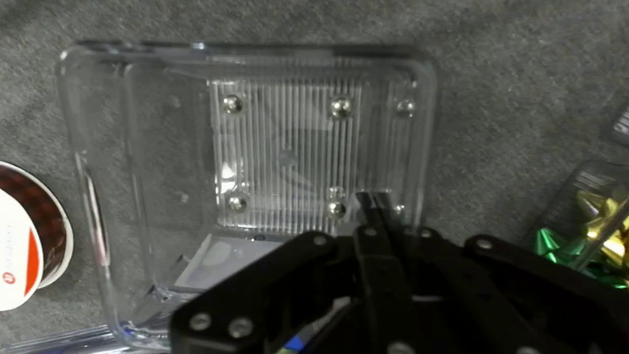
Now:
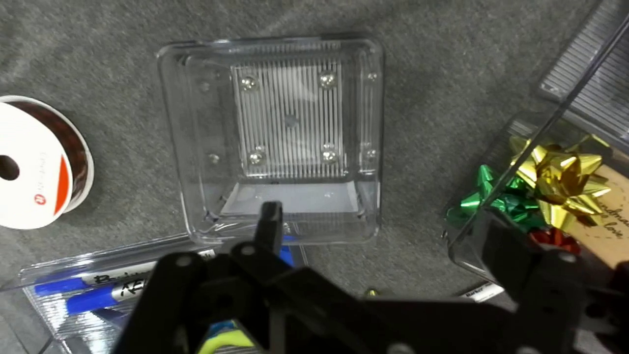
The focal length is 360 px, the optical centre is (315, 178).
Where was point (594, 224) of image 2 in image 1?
out of view
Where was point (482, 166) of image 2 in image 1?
[543, 230]
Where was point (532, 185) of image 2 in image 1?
[616, 259]
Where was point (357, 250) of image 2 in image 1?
hidden
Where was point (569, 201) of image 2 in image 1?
out of view
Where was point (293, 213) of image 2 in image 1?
hidden
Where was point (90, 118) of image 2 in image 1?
[67, 181]
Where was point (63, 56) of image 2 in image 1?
[34, 114]
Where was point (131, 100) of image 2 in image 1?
[111, 160]
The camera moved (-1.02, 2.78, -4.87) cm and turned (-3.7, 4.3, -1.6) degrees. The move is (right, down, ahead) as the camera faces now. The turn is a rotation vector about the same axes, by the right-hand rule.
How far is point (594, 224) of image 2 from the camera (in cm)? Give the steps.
Match in image 1: out of view, so can't triangulate
Estimated depth ≈ 24.0 cm
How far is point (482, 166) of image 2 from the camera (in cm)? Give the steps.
Match in image 1: (543, 230)
Lens distortion: small
With the camera's turn undone = (543, 230) rotated by (3.7, -4.3, 1.6) degrees = (504, 210)
Shift in y = 210 - 166 = 44 px
Pixels from centre = 210 - 178 = 32 px
Depth = (focal length · move down - pixels from centre · move ahead) / shift = (360 · 2.78 - 32 · (-4.87)) / 44 = (1000.8 - (-155.84)) / 44 = 1156.64 / 44 = 26.3 cm
